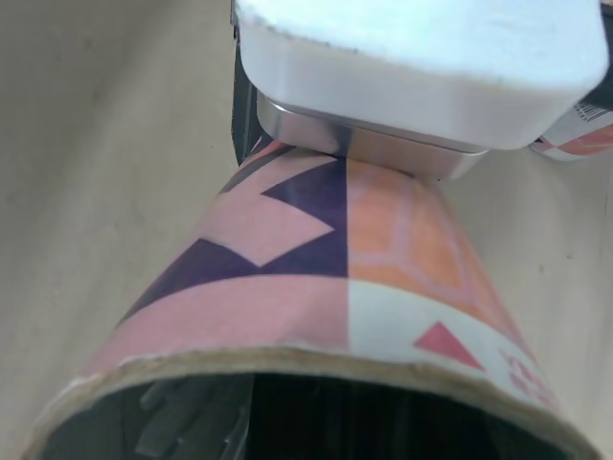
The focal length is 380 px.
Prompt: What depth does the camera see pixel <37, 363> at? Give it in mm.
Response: 154

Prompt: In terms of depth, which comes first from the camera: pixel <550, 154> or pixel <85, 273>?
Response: pixel <85, 273>

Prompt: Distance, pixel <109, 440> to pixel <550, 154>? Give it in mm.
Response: 236

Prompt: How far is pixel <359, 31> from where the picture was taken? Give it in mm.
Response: 48

